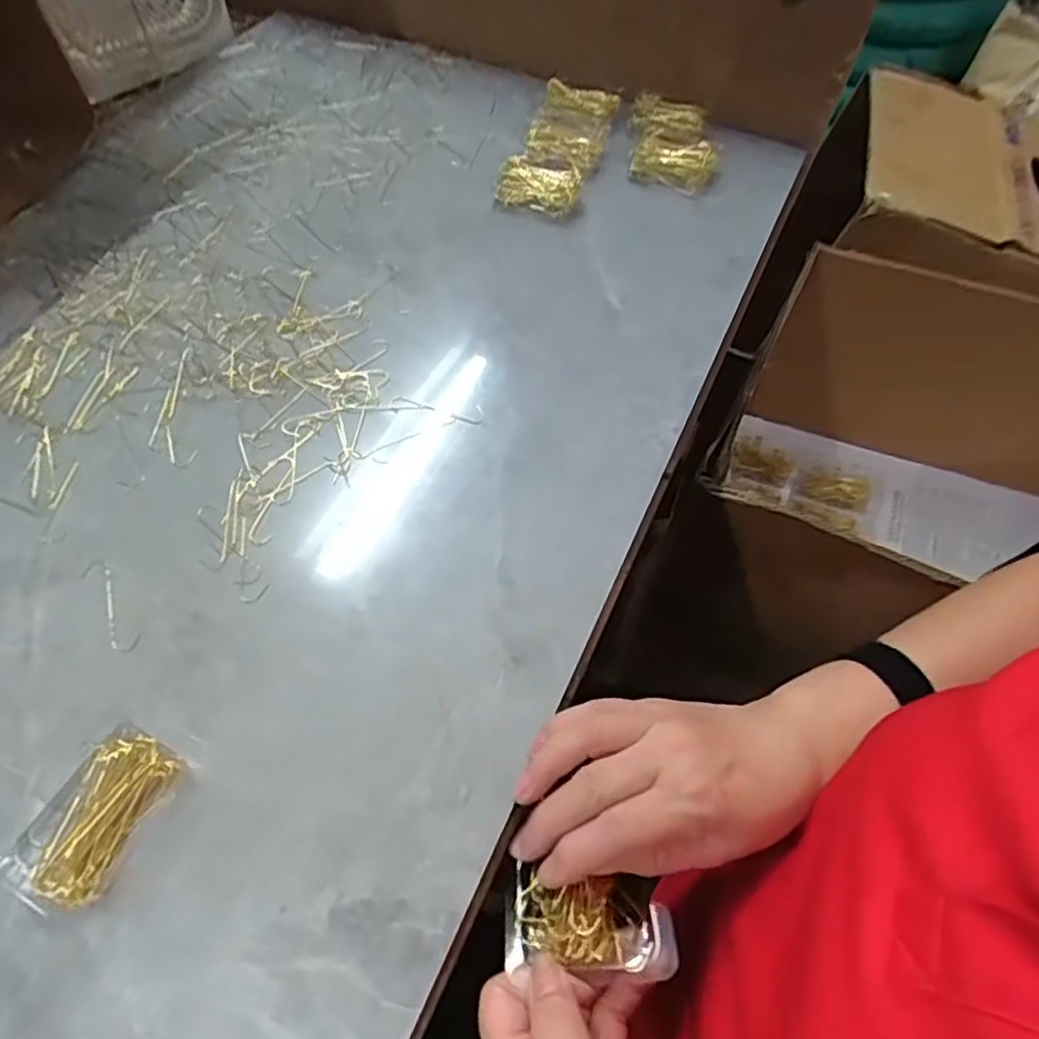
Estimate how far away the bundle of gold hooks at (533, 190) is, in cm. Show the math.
Endpoints: (497, 178), (579, 195)
Real size ≈ 7.1 cm
Size in the image = √((579 - 497)² + (195 - 178)²) = 84 px
Focal length ≈ 680 px
Distance = focal length · real size / size in the image = 680 · 7.1 / 84 = 57.5 cm
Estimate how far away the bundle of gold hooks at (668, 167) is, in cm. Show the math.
Endpoints: (632, 151), (717, 171)
Real size ≈ 7.6 cm
Size in the image = √((717 - 632)² + (171 - 151)²) = 87 px
Distance = focal length · real size / size in the image = 680 · 7.6 / 87 = 59.4 cm
